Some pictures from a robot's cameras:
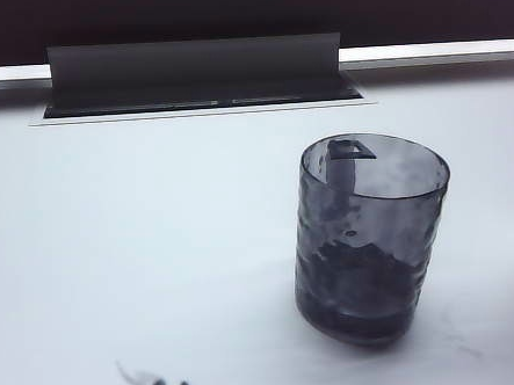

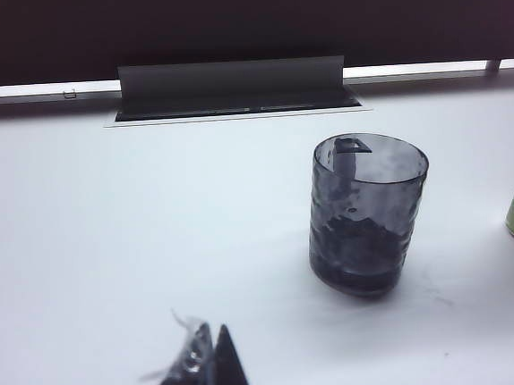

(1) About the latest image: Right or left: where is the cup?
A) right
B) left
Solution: A
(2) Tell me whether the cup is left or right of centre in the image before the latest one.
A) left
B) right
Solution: B
